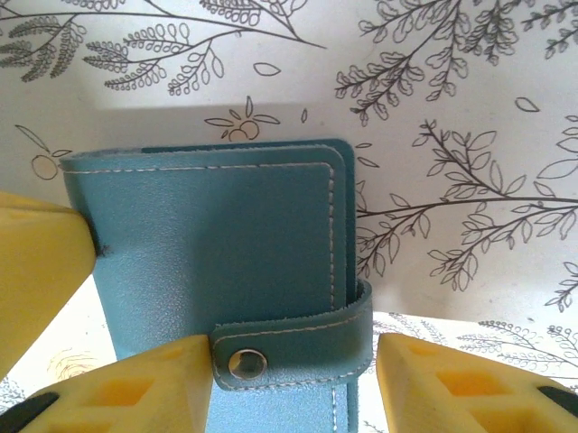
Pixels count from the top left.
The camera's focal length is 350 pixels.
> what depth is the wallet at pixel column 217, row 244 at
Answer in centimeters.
The camera is 8.6 centimeters from the wallet at pixel column 217, row 244.
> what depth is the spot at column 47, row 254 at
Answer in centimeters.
The camera is 7.6 centimeters from the spot at column 47, row 254.
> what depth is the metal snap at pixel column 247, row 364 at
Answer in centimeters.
The camera is 8.7 centimeters from the metal snap at pixel column 247, row 364.
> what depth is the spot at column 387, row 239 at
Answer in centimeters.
The camera is 9.7 centimeters from the spot at column 387, row 239.
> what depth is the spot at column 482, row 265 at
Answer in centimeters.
The camera is 9.5 centimeters from the spot at column 482, row 265.
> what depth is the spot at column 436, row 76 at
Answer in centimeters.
The camera is 8.1 centimeters from the spot at column 436, row 76.
